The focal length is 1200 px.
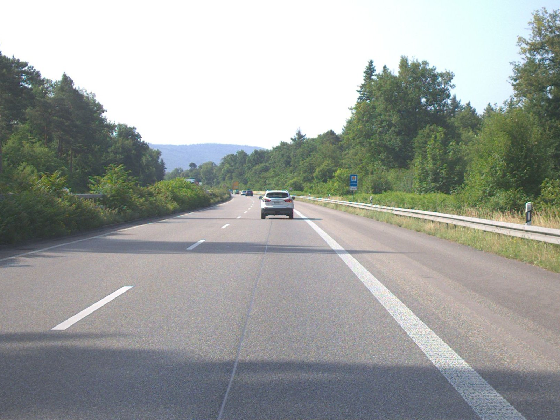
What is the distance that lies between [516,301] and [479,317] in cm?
235

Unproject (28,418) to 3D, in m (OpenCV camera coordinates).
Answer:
(-1.64, 1.36, 7.88)

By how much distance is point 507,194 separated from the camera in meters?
48.5

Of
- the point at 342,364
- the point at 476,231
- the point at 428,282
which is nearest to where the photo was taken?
the point at 342,364

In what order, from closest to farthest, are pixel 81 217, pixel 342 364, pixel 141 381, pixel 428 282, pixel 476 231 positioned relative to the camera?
pixel 141 381, pixel 342 364, pixel 428 282, pixel 476 231, pixel 81 217

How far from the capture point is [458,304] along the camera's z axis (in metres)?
15.9

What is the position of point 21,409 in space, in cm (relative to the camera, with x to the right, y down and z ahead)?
(-175, 134, 817)

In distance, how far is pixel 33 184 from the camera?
3805 centimetres

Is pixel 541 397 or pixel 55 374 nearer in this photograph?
pixel 541 397

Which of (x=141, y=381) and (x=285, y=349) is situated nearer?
(x=141, y=381)

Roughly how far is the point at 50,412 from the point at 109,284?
10944mm

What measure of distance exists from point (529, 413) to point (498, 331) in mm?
4833

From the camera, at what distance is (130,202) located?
54.6 m

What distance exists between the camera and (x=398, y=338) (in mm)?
12182

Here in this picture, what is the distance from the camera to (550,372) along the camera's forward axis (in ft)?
32.9

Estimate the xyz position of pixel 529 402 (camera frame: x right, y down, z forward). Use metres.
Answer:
(1.79, 1.37, 8.59)

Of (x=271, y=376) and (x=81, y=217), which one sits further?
(x=81, y=217)

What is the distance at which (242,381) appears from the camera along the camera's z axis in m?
9.44

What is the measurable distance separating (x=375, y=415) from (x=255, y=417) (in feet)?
2.62

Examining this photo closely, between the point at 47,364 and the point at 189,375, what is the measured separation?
129 cm

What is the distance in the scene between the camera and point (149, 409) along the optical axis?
8.18 meters

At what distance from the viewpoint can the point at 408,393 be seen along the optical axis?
9.06 meters

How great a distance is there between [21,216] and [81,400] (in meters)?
23.4
